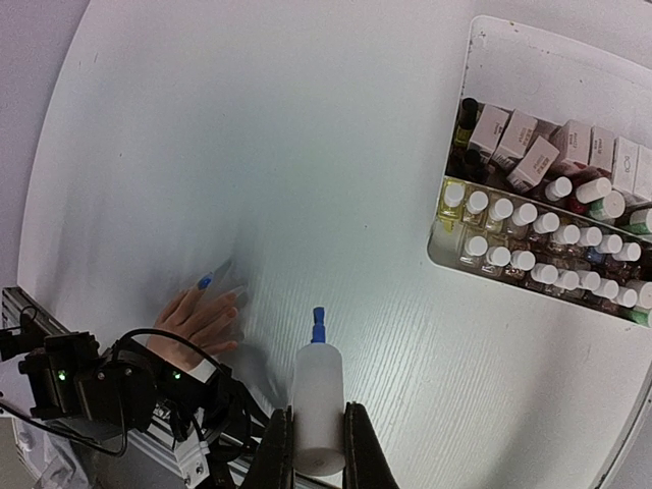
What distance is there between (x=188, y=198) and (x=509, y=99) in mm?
397

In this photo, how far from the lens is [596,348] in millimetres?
274

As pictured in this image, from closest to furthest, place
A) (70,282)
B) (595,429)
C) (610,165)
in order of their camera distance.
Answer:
(610,165), (595,429), (70,282)

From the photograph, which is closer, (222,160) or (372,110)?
(372,110)

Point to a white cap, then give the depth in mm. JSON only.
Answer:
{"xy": [319, 397], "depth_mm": 93}

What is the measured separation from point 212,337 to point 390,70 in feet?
1.198

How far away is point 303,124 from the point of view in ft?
1.247

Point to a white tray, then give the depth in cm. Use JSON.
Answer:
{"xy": [475, 41], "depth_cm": 31.6}

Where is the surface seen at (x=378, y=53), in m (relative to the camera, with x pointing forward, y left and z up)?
(0.353, -0.068, 0.217)

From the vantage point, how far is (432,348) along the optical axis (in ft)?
1.091

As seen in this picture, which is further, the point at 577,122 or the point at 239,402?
the point at 239,402

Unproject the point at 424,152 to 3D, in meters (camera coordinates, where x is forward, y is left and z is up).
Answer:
(0.338, -0.107, 0.095)

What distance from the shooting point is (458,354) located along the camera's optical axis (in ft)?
1.062

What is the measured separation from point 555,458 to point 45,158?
0.985 metres

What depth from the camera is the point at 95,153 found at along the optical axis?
19.76 inches

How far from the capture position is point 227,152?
16.19 inches

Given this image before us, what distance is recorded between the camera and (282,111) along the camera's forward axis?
1.276 feet

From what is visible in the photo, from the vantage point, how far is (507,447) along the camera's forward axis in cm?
30.0

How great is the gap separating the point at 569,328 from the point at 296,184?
331 mm
